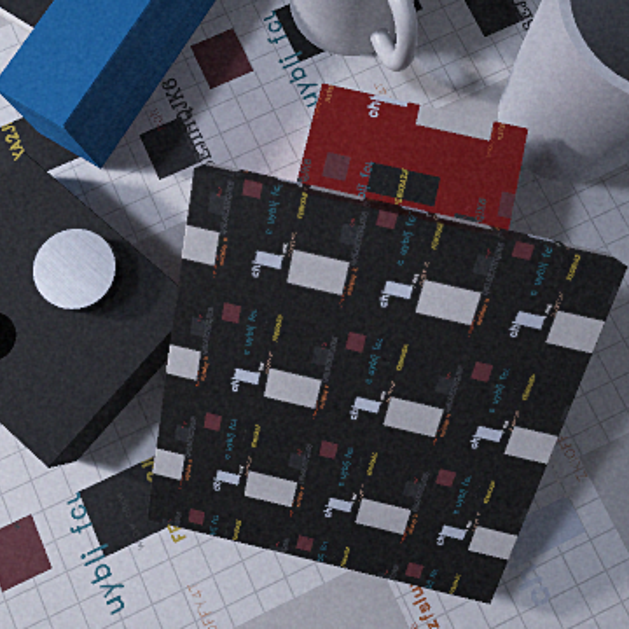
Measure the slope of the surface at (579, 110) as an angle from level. 87°
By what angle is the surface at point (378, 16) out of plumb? 3°
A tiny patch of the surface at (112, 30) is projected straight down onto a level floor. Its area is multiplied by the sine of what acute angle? 90°
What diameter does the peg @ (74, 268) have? 3.7 cm
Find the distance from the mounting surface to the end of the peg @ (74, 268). 1.1 cm
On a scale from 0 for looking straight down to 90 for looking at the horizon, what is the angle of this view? 8°
